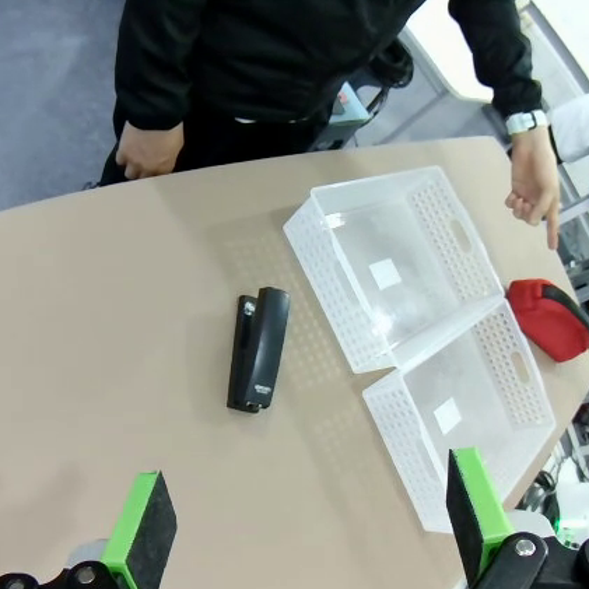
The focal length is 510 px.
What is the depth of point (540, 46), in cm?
295.9
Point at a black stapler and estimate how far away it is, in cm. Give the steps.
Pixel: (258, 347)
Endpoints: (252, 411), (265, 287)
Size in pixels = √((265 − 252)² + (411 − 287)²) = 125 px
Real size ≈ 11.6 cm
Depth = focal length × real size / size in pixels = 510 × 11.6 / 125 = 47.3 cm
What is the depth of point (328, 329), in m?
0.574
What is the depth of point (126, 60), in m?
0.504
